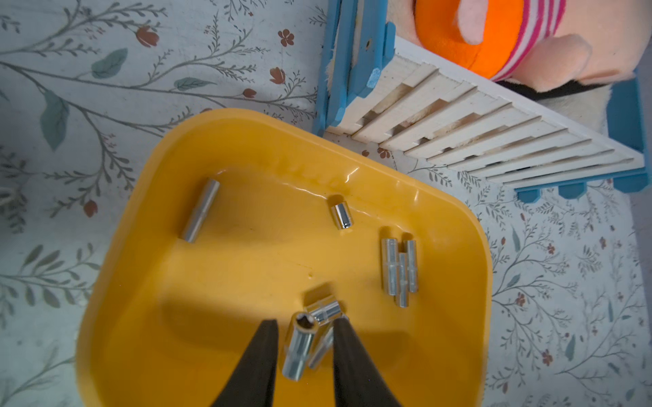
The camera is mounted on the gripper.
How far forward is the toy crib at [485, 132], measured from the fingertips along where the gripper points (centimetres)? Number only.

12.0

What's the horizontal offset of the toy crib at [485, 132] from the tool tip in this view (centimetres)?

right 13.8

Up or down relative to the camera picture to get the arm pointing at the toy crib at [485, 132]?

up

How far forward along the gripper's axis does the shallow yellow plastic storage box at [182, 300] sit relative to the gripper's fingertips (centimetres)? Number only.

4.9

left or right of the gripper, the shallow yellow plastic storage box at [182, 300]?

left

